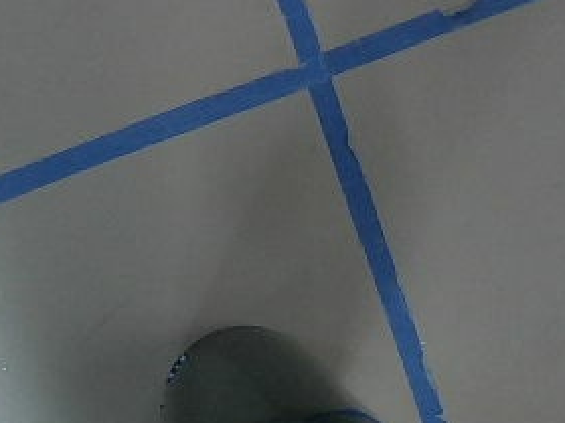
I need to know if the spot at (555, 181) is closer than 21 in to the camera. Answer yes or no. Yes
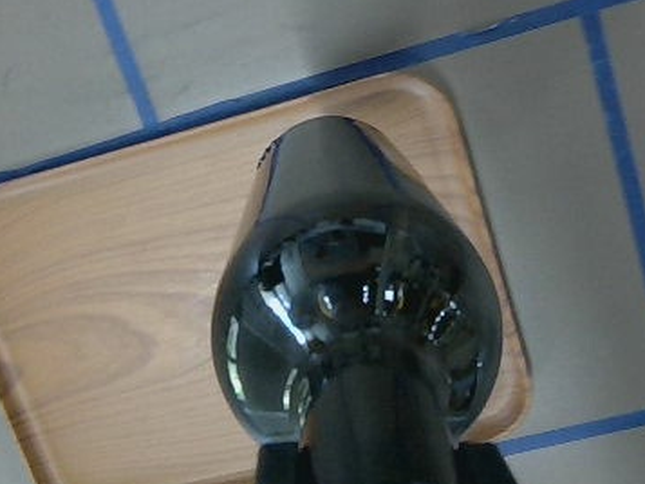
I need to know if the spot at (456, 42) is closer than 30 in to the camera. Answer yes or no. Yes
